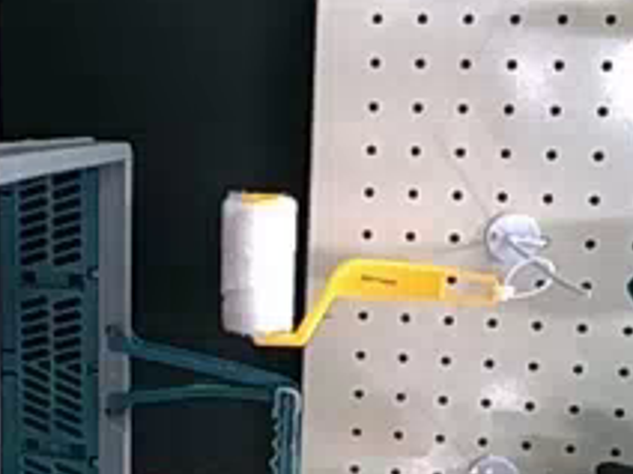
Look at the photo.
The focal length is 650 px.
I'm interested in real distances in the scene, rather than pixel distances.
> Pixel [461, 207] to pixel [234, 55], how far? Roughly is fine.
20 cm.
> What is the Euclidean distance between pixel [583, 472] and pixel [138, 31]? Roughly is fine.
46 cm.
> If you measured straight from pixel [395, 251] to pixel [607, 4] with a ruler, what would you get? Roughly is fine.
21 cm.
> In this picture, how far from the camera is pixel [461, 207]? Roughly is fine.
46 cm.
> What's the camera depth reading for pixel [458, 254]? Roughly is fine.
46 cm.
> Compute the depth of pixel [583, 472] in camera coordinates. Roughly is fine.
49 cm.
